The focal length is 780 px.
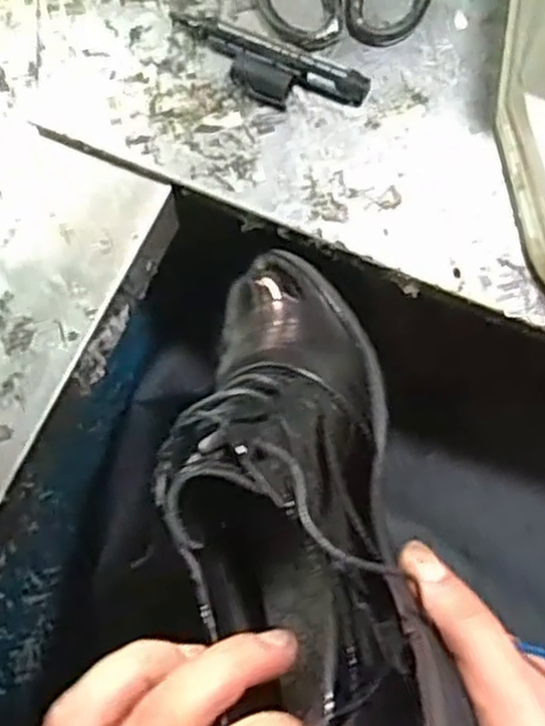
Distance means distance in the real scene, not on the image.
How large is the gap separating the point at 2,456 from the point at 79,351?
0.07m

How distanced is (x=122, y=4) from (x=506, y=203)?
265 mm

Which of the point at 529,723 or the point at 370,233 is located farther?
the point at 370,233

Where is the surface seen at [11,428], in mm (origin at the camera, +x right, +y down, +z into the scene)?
(-135, 31, 431)

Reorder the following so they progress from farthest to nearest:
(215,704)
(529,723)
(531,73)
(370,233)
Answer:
(370,233)
(531,73)
(529,723)
(215,704)

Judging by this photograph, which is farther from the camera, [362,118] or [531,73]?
[362,118]

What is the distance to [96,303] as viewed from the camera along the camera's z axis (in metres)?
0.44

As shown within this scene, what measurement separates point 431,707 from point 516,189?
0.855ft

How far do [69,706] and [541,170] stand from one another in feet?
1.02

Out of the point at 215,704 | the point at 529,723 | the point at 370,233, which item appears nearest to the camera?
the point at 215,704

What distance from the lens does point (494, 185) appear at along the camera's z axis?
0.43m

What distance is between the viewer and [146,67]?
1.495ft

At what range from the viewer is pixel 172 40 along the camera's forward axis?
0.46m

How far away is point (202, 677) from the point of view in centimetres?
26.8

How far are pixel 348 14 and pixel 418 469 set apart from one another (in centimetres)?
33.2

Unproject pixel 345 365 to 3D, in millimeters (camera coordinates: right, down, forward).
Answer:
(36, -1, 377)

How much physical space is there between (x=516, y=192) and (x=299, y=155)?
124mm

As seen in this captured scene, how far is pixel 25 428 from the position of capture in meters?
0.43

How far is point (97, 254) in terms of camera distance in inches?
17.53

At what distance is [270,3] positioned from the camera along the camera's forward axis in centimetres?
45.1

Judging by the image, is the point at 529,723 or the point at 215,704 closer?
the point at 215,704

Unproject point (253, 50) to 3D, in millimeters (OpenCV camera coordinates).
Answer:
(-11, -183, 437)

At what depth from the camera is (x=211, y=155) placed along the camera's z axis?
443mm
